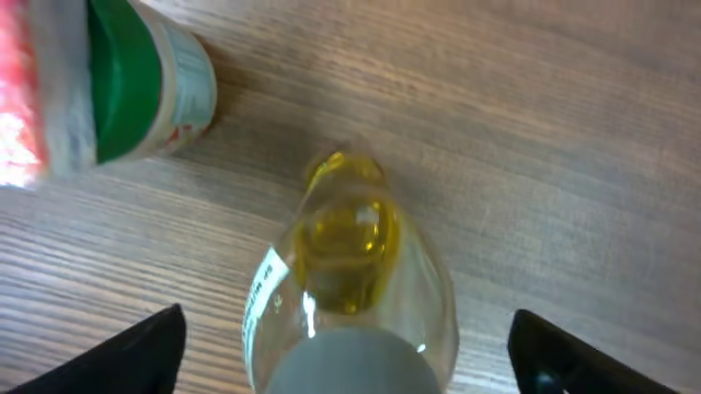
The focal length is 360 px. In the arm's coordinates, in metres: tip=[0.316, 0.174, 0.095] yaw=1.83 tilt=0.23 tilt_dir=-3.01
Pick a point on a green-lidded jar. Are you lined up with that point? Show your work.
Green-lidded jar: at (154, 82)
Going straight down, the gripper lands at: (342, 221)
Gap right in the picture ≈ -0.064 m
Gap up in the picture ≈ 0.067 m
Picture right, in the arm's axes = (cos(yaw), sin(yaw)) = (cos(1.83), sin(1.83)) = (-0.256, 0.967)
Picture up, in the arm's axes = (-sin(yaw), cos(yaw)) = (-0.967, -0.256)
Move = gap right × picture right + gap up × picture up = -0.064 × (-0.256, 0.967) + 0.067 × (-0.967, -0.256) = (-0.048, -0.079) m
Target = tip + move = (0.316, 0.174) + (-0.048, -0.079) = (0.268, 0.095) m
Length of the move = √((-0.048)² + (-0.079)²) = 0.092 m
Lined up (within 0.02 m)? 0.092 ≥ 0.02, so no
